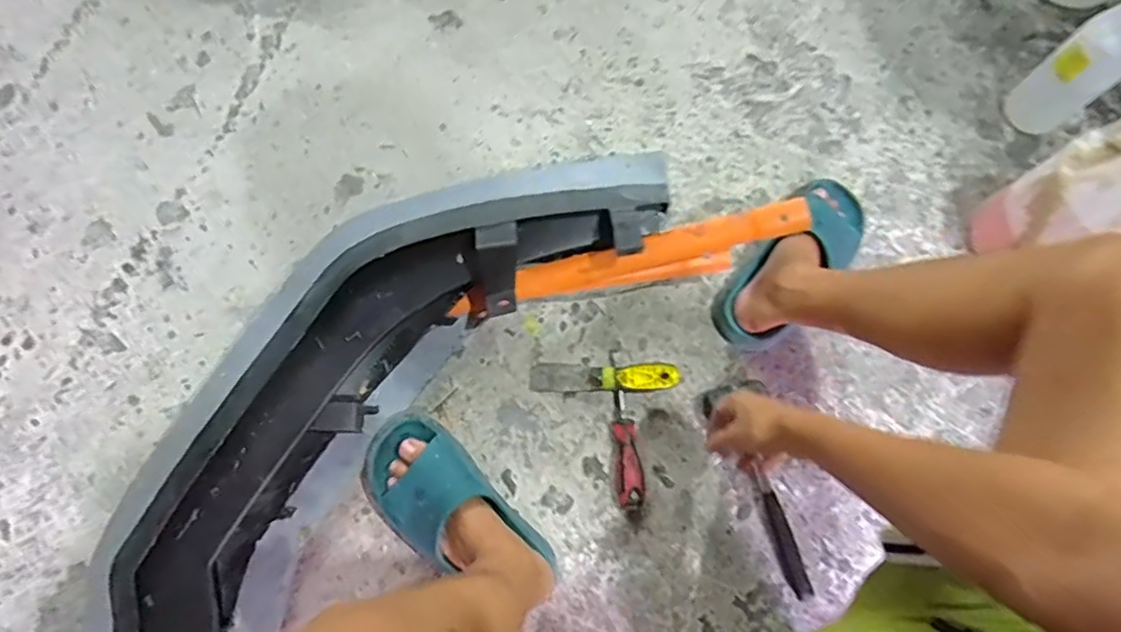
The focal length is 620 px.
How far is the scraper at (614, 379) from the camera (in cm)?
78.5
